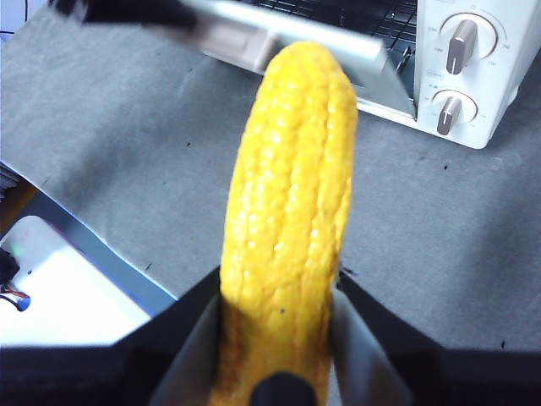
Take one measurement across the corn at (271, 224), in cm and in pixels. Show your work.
Actual span: about 3.3 cm
Endpoints: (225, 219), (343, 233)
Span in the image = sqrt((343 - 225)^2 + (233 - 219)^2) = 119 px
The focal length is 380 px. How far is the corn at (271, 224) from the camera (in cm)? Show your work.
Distance = focal length * actual span / span in the image = 380 * 3.3 / 119 = 10.5 cm
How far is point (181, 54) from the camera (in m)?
0.558
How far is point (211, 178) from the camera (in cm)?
45.4
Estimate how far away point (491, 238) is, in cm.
34.5
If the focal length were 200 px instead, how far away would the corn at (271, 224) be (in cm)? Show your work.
Distance = focal length * actual span / span in the image = 200 * 3.3 / 119 = 5.5 cm
